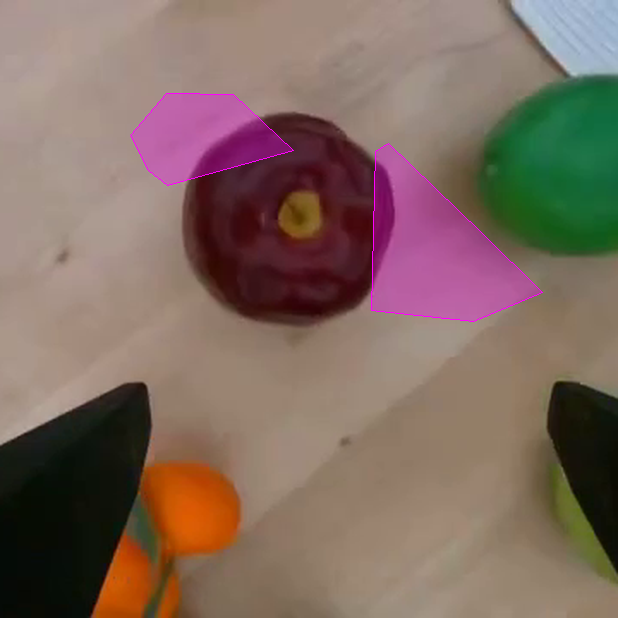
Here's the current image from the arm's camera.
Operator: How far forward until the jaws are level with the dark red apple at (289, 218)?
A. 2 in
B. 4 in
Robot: A
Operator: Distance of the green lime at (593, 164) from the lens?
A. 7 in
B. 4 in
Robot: A
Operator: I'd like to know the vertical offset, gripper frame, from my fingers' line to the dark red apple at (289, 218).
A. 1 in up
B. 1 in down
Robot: A
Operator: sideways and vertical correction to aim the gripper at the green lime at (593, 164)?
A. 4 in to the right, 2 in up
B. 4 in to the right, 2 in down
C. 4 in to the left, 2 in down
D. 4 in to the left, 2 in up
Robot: A
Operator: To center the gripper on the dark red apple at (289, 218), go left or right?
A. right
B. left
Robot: B
